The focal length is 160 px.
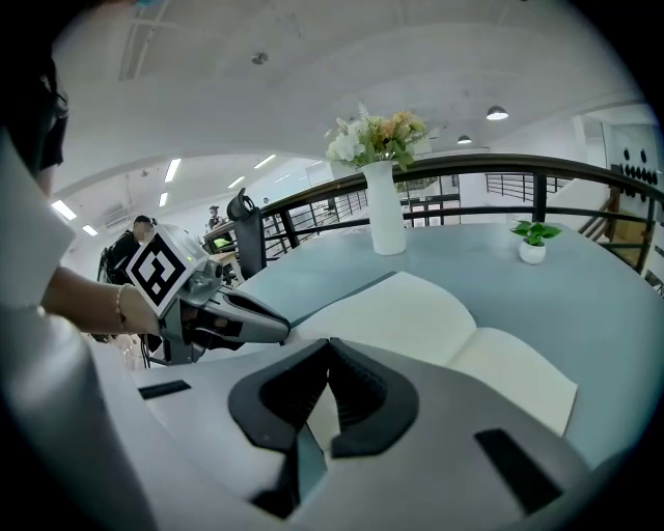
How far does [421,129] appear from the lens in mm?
254

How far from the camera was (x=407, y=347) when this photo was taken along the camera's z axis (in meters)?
0.161

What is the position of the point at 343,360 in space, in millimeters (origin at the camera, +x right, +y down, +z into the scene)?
(7, 57, 83)

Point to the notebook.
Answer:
(436,323)

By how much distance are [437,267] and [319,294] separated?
26.3 centimetres

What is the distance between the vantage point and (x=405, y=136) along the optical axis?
0.277 metres

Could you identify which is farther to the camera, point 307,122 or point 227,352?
point 307,122

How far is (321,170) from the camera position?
5022 millimetres

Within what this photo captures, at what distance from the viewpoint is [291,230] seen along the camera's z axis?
3.461 ft

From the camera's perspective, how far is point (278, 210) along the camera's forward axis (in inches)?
39.32

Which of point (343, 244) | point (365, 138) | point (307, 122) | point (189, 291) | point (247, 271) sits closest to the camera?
point (189, 291)

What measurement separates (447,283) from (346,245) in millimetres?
383

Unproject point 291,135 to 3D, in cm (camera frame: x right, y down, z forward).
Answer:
(-90.8, -279.0, 283.0)

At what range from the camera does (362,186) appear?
694mm

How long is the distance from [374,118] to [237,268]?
5.042 feet

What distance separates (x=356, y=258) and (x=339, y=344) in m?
0.361

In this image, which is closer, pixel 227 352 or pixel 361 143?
pixel 227 352

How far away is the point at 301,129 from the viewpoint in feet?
9.669
